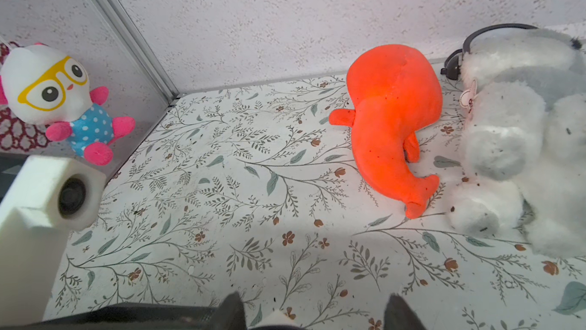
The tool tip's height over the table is 18.8 centimetres.
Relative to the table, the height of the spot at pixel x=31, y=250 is 20.6 centimetres.
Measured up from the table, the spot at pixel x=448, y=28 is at 3.1 centimetres.
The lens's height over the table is 28.7 centimetres.
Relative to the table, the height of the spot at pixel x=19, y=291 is 19.8 centimetres.
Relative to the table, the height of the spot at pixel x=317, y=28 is 7.0 centimetres.
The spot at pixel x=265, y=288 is 0.0 centimetres above the table.
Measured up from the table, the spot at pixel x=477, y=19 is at 3.8 centimetres.
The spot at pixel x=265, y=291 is 0.0 centimetres above the table.
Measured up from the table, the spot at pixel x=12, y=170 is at 23.0 centimetres.
